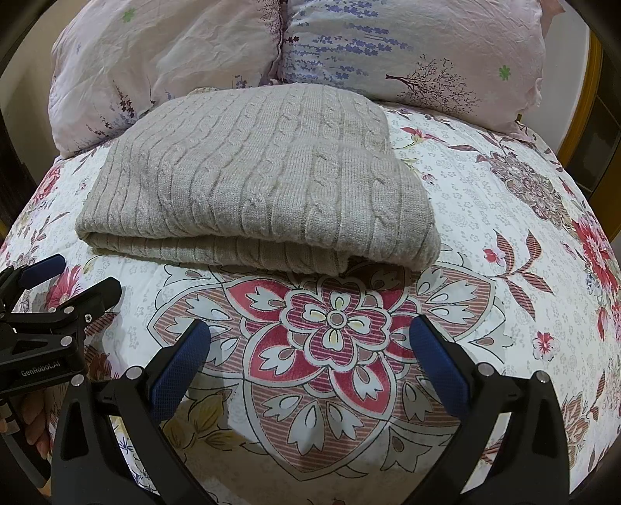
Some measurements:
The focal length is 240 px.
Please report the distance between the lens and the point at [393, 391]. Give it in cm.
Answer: Roughly 8.2 centimeters.
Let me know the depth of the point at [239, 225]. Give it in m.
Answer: Roughly 0.092 meters.
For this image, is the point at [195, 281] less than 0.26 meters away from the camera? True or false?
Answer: True.
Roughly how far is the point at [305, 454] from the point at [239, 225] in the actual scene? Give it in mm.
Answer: Roughly 95 millimeters.
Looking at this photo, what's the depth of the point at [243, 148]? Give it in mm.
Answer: Roughly 104 millimeters.
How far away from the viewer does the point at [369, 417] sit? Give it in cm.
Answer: Roughly 7.7 centimeters.
